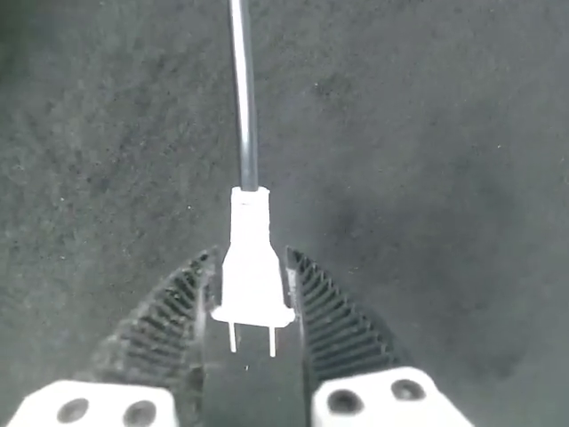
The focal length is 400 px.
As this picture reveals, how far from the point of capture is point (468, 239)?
0.238 metres

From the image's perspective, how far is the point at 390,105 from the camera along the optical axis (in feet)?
0.709

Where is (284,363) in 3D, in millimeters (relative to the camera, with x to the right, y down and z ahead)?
(3, 85, 222)

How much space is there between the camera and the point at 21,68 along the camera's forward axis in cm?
17.4

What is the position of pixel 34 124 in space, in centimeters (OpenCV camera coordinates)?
(-10.8, -3.6, 17.8)

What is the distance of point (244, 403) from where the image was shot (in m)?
0.220

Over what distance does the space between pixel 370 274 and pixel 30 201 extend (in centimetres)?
17.4

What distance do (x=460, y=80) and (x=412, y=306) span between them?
130 millimetres

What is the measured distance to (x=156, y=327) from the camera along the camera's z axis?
0.306ft

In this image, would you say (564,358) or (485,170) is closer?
(485,170)

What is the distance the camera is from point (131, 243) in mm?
194

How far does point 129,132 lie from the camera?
0.615ft

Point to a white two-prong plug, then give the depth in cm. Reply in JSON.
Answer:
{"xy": [251, 277], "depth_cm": 12.0}

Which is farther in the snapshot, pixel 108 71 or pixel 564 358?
pixel 564 358

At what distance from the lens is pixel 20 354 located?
190mm

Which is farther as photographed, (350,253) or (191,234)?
(350,253)

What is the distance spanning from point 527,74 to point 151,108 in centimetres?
20.9

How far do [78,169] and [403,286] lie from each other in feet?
0.594
